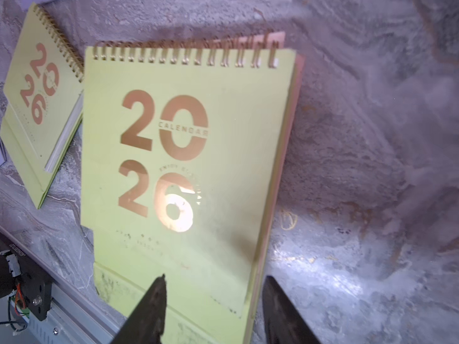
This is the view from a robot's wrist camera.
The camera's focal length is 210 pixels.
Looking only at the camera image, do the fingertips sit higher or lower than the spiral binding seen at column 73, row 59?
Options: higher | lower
lower
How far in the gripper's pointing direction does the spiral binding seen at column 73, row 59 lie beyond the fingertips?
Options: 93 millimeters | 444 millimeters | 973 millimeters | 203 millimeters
203 millimeters
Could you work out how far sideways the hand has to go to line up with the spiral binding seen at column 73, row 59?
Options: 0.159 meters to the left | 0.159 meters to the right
0.159 meters to the left
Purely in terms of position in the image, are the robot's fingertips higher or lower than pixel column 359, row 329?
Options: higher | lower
higher
